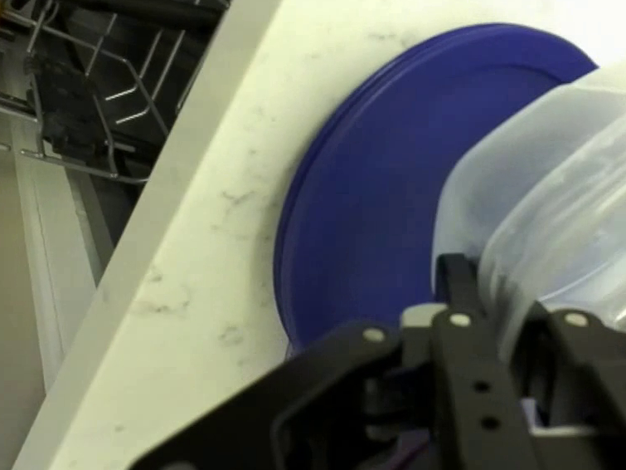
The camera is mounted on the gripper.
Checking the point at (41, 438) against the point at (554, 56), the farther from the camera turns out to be the point at (41, 438).
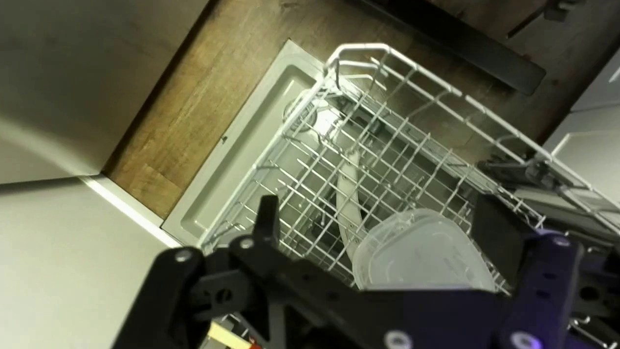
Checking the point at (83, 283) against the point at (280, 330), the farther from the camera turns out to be the point at (83, 283).
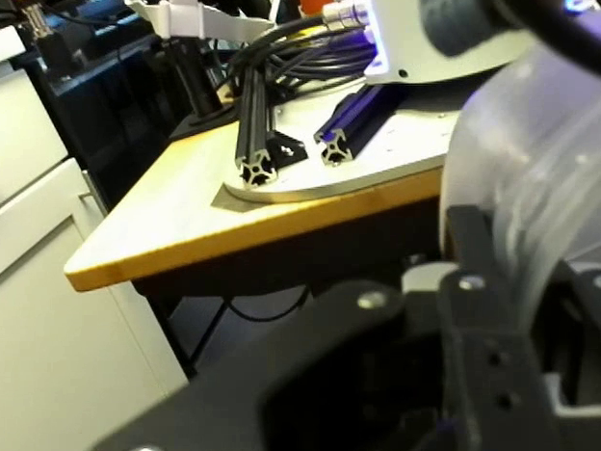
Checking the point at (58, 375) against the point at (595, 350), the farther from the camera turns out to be the point at (58, 375).
